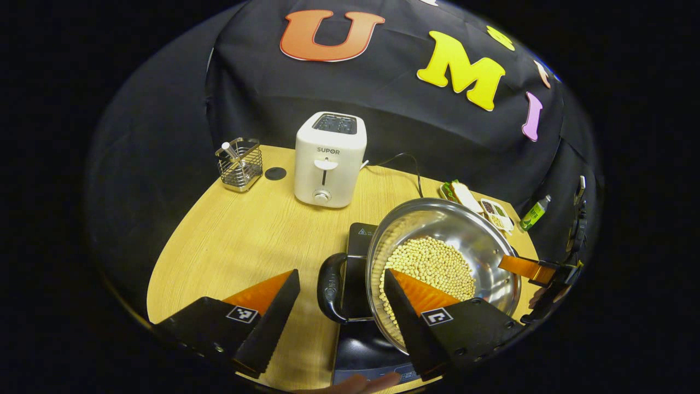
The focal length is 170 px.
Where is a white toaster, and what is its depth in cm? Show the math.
Pixel: (331, 134)
Endpoints: (295, 153), (361, 164)
Size in pixels = sqrt((361 - 295)^2 + (164 - 153)^2) = 67 px
Physical size: about 11.0 cm
Depth = focal length * physical size / size in pixels = 170 * 11.0 / 67 = 27.9 cm
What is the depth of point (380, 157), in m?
0.567
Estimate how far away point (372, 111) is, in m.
0.461
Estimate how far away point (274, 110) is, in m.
0.455
